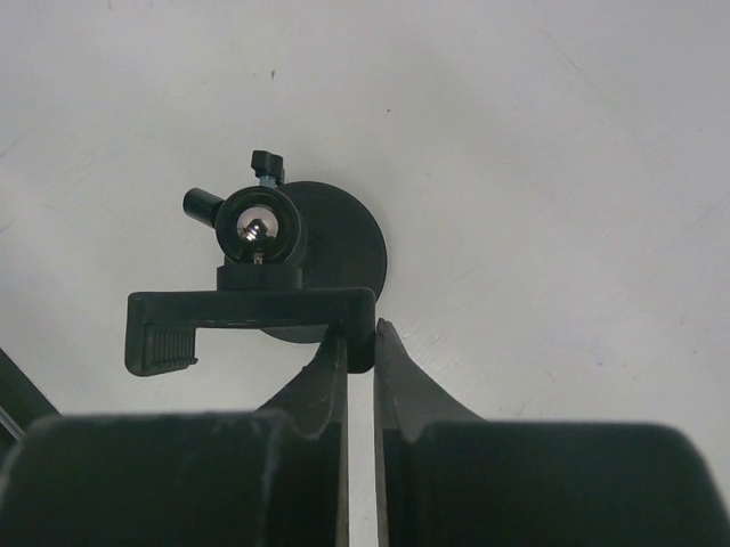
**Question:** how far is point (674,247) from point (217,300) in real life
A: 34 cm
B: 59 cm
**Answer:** A

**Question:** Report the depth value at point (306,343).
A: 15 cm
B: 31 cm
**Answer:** B

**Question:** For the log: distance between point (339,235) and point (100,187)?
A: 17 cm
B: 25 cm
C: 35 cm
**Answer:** A

